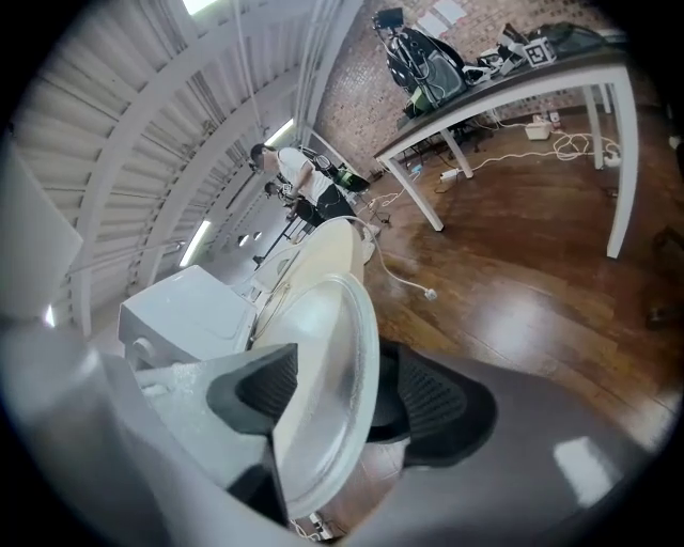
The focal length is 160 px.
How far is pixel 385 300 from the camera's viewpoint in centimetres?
111.0

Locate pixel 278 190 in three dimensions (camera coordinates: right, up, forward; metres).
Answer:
(-1.049, 1.204, 2.241)

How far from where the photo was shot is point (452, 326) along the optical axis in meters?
0.657

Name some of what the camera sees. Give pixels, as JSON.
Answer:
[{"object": "turntable plate", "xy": [320, 363]}]

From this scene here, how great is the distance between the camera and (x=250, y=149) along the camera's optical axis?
9.401ft

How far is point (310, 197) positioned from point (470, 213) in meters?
1.335

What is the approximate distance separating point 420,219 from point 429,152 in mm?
1838

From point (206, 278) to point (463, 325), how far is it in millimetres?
973

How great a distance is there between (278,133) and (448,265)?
3568 millimetres

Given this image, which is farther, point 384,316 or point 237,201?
point 237,201

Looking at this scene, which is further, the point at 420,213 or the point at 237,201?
the point at 237,201

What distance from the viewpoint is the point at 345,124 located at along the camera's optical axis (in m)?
2.776

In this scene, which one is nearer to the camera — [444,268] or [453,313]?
[453,313]

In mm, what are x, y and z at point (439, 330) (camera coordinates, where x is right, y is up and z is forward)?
(454, -303, 694)

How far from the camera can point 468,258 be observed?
0.779 m

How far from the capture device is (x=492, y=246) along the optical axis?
0.692 metres

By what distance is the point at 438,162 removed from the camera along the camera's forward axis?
1696 mm

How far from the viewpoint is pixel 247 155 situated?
2958 millimetres
